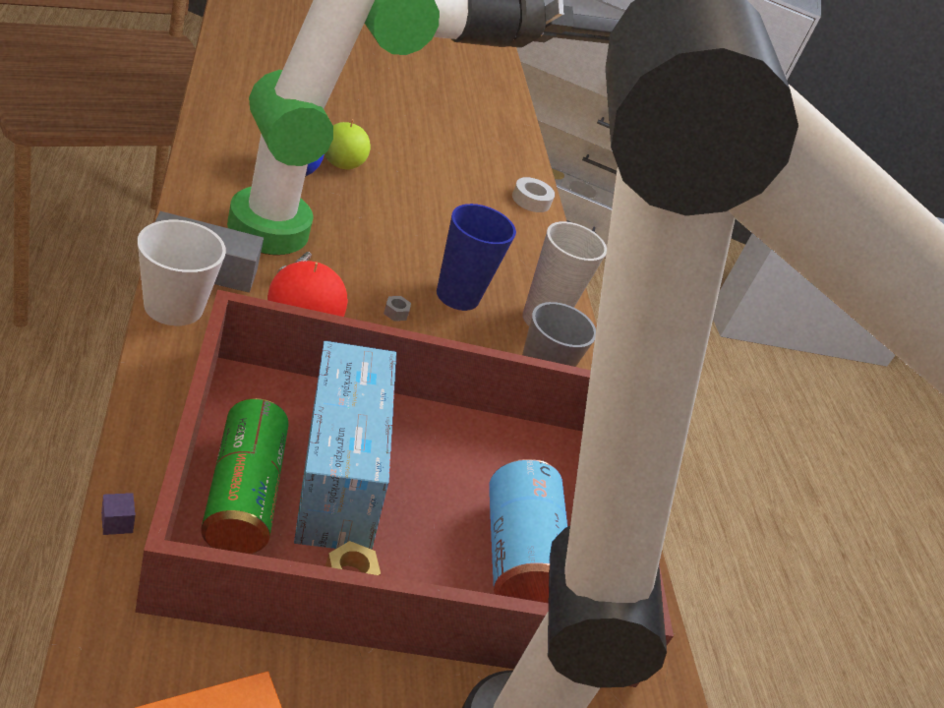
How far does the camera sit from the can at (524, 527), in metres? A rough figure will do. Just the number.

0.83

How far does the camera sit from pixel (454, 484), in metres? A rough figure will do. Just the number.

0.93

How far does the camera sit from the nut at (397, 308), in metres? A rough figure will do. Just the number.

1.11

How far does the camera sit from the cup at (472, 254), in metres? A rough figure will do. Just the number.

1.08

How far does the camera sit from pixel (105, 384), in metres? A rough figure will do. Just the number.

2.02

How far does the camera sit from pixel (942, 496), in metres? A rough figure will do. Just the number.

2.56

